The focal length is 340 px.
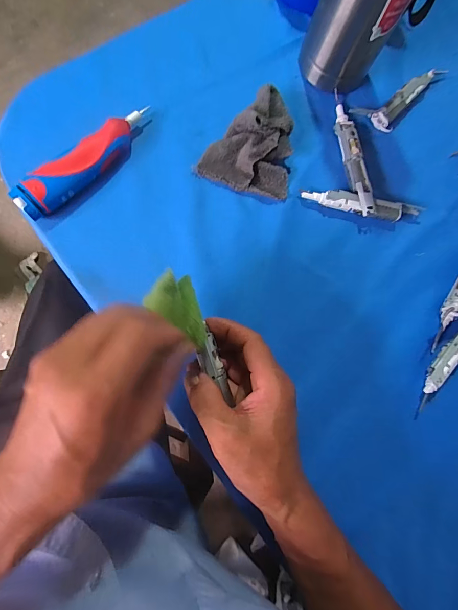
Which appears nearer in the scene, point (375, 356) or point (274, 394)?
point (274, 394)

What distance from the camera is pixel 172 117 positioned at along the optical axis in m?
0.357

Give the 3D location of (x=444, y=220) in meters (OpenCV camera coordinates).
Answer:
(0.241, -0.095, 0.378)

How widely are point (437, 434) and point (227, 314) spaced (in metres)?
0.245

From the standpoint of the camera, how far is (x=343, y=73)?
36.7 centimetres

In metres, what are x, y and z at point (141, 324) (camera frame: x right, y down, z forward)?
(-0.051, 0.011, 0.195)

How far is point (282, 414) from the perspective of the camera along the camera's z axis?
24.9 cm

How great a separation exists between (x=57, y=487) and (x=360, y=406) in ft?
0.893

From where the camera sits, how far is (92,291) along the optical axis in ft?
1.050

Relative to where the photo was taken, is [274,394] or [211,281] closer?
[274,394]

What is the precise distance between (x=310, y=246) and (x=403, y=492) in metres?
0.261

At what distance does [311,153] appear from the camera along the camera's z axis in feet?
1.209

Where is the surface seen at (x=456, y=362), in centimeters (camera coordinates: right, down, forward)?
(22.3, 5.6, 33.1)

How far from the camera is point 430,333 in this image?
348 millimetres

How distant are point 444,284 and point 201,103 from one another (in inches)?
12.71

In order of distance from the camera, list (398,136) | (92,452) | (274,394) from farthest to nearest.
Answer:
(398,136)
(274,394)
(92,452)

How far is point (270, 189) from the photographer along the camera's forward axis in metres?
0.352

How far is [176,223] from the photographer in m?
0.343

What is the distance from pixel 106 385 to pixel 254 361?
0.123 m

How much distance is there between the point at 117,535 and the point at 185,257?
26.4 centimetres

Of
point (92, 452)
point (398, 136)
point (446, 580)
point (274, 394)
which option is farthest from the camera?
point (398, 136)

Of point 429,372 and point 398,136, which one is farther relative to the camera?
point 398,136

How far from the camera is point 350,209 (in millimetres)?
354
